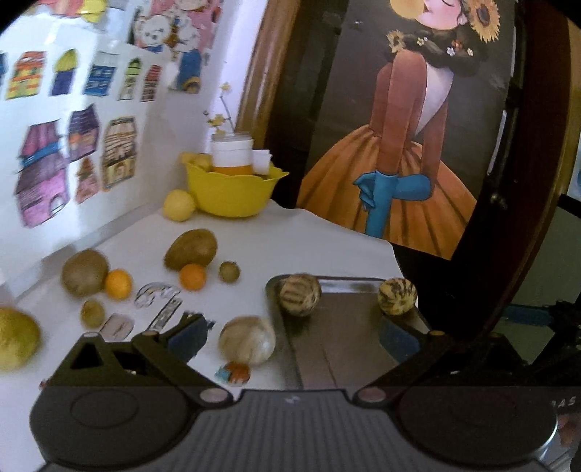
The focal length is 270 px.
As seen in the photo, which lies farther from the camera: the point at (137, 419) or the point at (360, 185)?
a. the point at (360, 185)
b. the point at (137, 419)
a. the point at (360, 185)
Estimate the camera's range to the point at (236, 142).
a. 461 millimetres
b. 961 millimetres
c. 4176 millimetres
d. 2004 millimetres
a. 461 millimetres
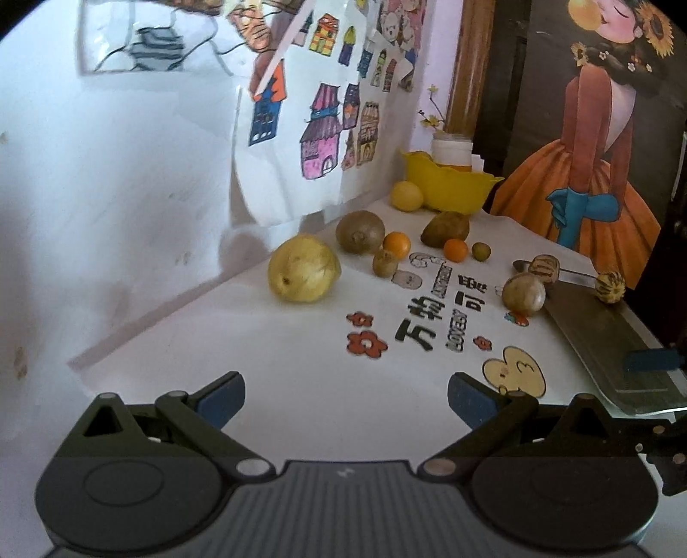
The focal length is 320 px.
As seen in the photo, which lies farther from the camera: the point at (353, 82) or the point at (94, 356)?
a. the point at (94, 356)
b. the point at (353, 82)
b. the point at (353, 82)
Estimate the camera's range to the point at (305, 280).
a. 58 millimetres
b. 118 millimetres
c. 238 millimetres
c. 238 millimetres
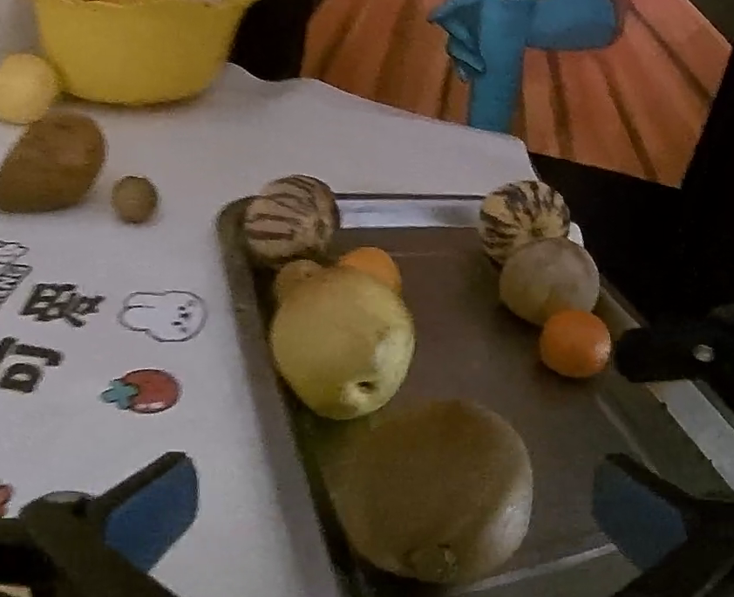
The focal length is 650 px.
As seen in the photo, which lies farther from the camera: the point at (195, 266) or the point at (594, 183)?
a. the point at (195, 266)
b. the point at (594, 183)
b. the point at (594, 183)
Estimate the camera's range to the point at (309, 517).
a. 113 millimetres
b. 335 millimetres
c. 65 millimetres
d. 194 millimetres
d. 194 millimetres
